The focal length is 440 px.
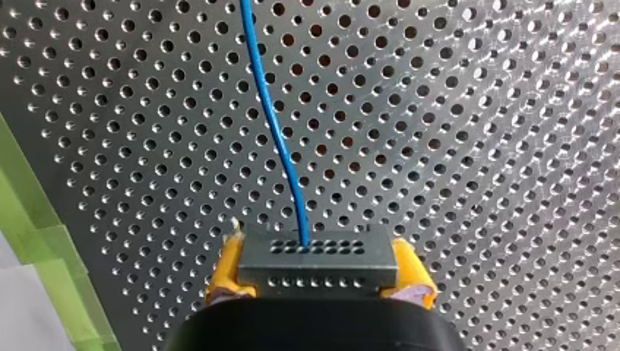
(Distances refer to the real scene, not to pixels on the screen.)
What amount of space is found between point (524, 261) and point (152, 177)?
0.299 m

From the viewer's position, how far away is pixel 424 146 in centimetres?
32.3

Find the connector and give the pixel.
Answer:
[318,256]

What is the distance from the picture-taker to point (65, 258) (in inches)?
14.18

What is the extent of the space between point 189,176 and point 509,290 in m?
0.273

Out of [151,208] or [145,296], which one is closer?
[151,208]

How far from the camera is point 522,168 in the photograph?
0.332 m

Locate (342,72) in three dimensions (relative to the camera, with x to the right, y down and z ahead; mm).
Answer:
(22, -81, 310)

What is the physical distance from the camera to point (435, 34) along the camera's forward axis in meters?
0.297

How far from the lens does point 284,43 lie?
30.5 centimetres

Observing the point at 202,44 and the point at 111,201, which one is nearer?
the point at 202,44

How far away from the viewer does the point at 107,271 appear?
1.192 feet

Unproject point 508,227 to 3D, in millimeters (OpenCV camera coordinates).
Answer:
(154, 31, 347)

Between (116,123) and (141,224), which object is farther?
(141,224)

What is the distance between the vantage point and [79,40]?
0.305 metres

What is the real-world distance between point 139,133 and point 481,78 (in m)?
0.248

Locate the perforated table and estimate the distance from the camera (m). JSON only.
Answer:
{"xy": [475, 110], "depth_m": 0.314}

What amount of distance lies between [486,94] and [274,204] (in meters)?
0.174

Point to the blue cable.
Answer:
[274, 125]

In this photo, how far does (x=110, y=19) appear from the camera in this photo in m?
0.297
